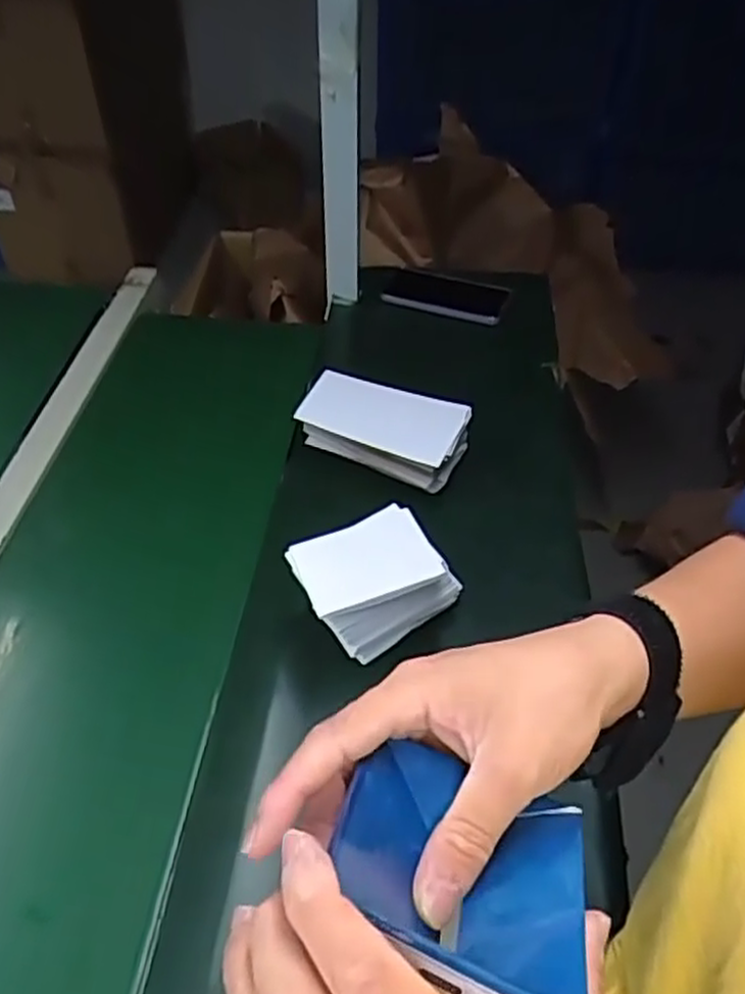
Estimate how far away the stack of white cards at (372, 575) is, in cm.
63.1
